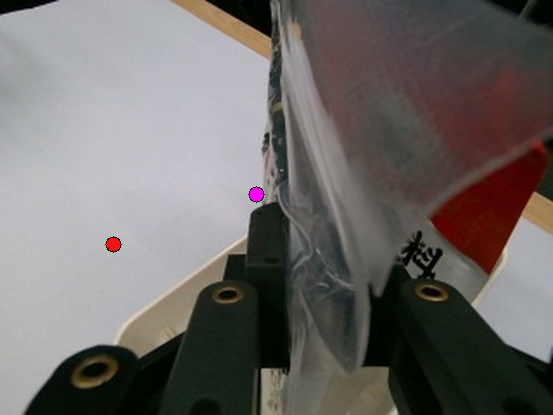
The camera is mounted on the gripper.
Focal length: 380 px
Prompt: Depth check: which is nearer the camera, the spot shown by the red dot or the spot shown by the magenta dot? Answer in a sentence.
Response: It looks like the spot shown by the red dot is nearer.

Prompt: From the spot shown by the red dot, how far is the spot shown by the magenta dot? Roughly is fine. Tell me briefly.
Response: Best guess: 14 centimeters.

